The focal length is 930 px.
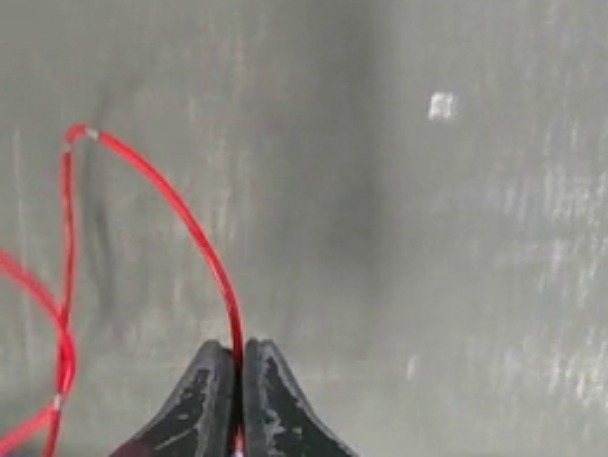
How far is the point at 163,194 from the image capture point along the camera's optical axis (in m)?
0.168

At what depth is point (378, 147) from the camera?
16.1 centimetres

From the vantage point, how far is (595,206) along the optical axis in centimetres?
16.1

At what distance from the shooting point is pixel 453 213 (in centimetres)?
16.3

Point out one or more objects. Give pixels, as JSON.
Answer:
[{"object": "thin red cable", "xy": [154, 177]}]

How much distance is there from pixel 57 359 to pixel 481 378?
0.270 ft

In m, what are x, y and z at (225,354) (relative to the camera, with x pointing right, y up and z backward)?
(-0.012, -0.019, -0.137)

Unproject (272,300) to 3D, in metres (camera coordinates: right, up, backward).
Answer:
(-0.006, -0.013, -0.172)

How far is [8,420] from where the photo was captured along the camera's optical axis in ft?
0.614

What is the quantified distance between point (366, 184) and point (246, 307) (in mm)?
33

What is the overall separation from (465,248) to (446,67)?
0.106 ft

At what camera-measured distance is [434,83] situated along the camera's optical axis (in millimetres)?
156

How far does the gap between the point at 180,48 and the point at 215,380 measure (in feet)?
0.207

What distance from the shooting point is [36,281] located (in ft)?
0.577

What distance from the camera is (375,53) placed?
0.511 ft
